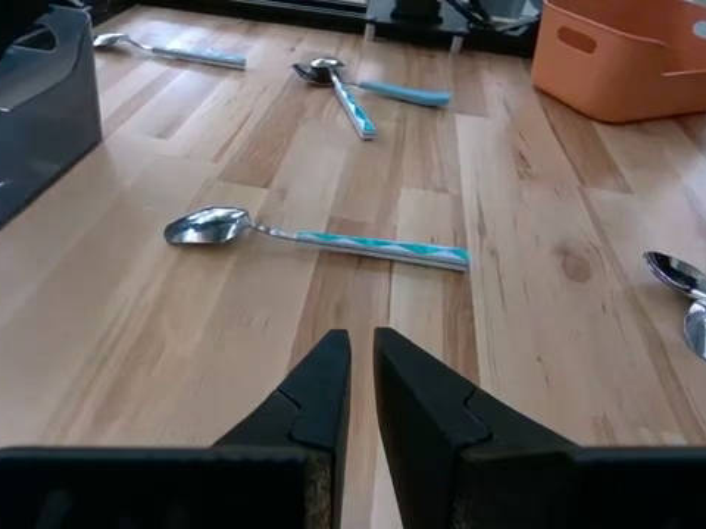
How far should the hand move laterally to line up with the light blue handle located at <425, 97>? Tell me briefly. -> Around 3.3 inches right.
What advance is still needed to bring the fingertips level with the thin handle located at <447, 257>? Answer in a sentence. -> It's 6.3 inches.
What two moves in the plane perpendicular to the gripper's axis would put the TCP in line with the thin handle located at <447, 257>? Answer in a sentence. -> It's 2.4 inches right and 1.2 inches down.
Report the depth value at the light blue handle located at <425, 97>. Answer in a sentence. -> It's 17.5 inches away.
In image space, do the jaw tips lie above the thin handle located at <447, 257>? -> No.
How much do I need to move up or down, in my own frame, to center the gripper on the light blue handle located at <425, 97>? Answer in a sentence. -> Move 2.1 inches up.
